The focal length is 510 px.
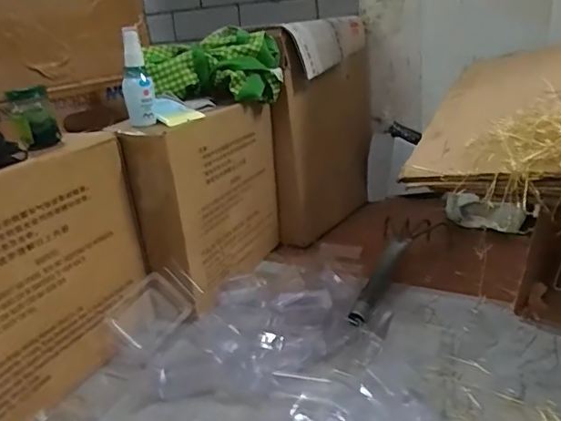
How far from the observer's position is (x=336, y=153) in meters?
0.981

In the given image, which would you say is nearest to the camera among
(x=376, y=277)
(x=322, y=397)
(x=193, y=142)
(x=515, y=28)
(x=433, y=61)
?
(x=322, y=397)

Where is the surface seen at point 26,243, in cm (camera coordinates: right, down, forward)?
(-26.5, 3.5, 53.5)

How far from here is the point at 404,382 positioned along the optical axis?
0.561m

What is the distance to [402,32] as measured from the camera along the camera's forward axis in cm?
106.6

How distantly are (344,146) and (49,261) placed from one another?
0.612 meters

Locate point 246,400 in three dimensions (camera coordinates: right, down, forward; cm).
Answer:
(-3.7, 20.4, 54.8)

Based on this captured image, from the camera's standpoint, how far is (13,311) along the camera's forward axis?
0.524 metres

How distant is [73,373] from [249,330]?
213mm

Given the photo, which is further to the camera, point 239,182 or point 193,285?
point 239,182

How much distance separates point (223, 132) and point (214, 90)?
0.088 m

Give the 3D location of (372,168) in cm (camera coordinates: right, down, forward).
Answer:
(20.3, -9.4, 112.5)

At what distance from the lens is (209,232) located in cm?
72.2

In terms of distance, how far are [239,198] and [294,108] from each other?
18.7 centimetres

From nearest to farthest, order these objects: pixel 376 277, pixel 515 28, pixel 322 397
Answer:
pixel 322 397
pixel 376 277
pixel 515 28

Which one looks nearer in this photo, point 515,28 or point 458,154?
point 458,154

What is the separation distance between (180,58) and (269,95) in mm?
144

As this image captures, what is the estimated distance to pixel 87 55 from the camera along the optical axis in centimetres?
82.1

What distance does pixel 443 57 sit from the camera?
40.67 inches

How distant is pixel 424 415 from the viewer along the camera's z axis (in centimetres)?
51.6

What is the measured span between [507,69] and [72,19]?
0.660 meters

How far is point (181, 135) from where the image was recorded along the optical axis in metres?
0.651

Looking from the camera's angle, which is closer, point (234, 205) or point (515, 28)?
point (234, 205)
